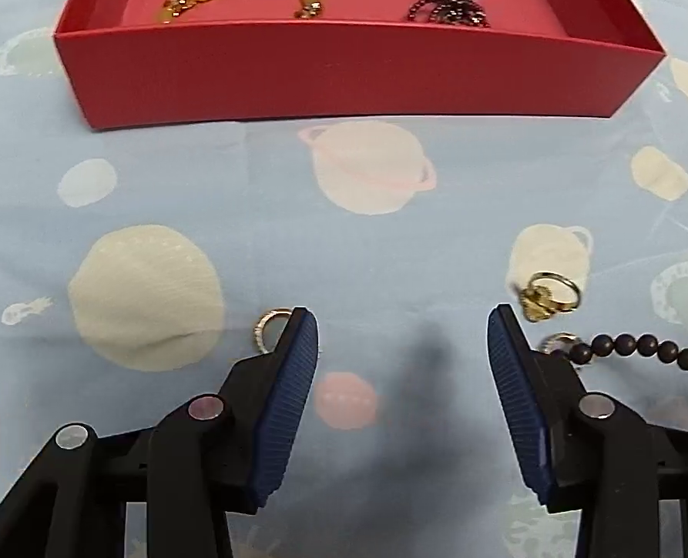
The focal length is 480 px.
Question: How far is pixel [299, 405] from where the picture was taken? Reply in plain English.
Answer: From where the picture was taken, pixel [299, 405] is about 4.3 in away.

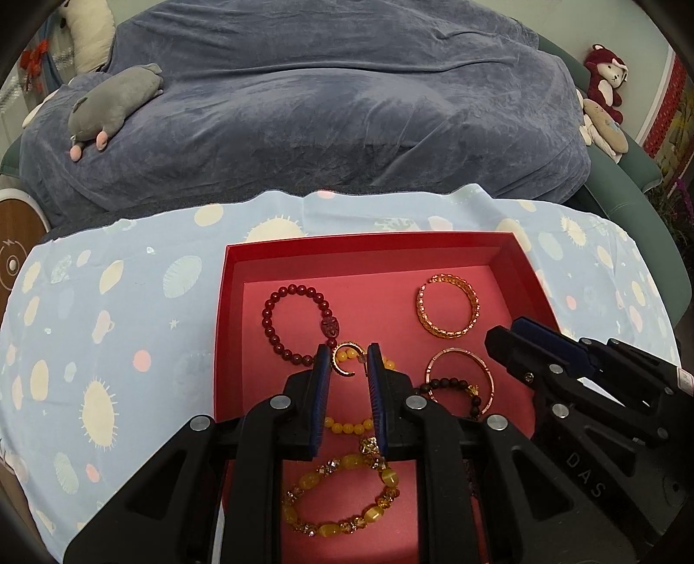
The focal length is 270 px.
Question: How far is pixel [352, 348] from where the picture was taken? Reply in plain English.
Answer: From where the picture was taken, pixel [352, 348] is about 7.5 in away.

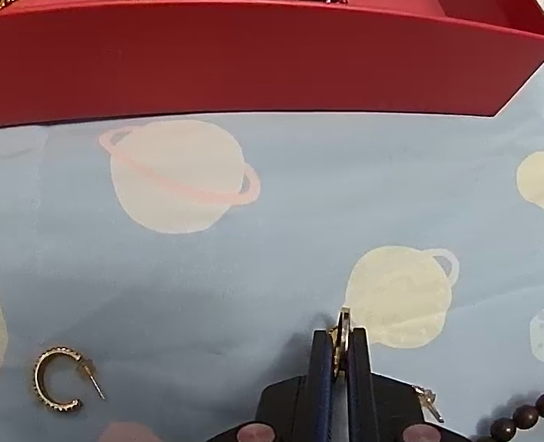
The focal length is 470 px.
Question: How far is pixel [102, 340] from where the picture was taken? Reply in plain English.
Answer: From where the picture was taken, pixel [102, 340] is about 4.8 in away.

